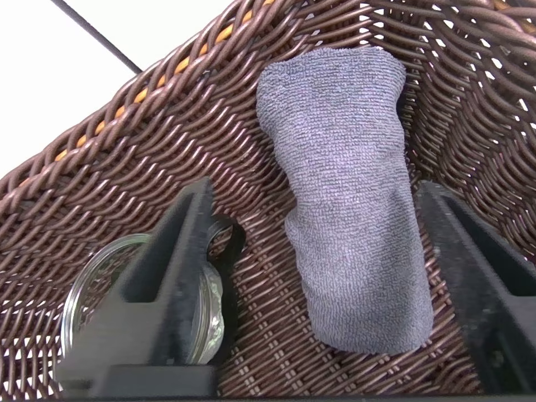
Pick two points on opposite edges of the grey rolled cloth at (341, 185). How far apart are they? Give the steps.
Physical size ≈ 12.4 cm
Endpoints: (325, 48), (361, 352)
Apparent size = sqrt((361 - 325)^2 + (352 - 48)^2) = 306 px
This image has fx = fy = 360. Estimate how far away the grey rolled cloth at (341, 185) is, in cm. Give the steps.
Depth = focal length * physical size / apparent size = 360 * 12.4 / 306 = 14.6 cm
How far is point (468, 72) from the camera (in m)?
0.13
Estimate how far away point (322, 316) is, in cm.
14.9
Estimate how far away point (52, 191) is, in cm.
15.1
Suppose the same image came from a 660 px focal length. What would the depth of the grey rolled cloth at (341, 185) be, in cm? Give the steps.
Depth = focal length * physical size / apparent size = 660 * 12.4 / 306 = 26.7 cm
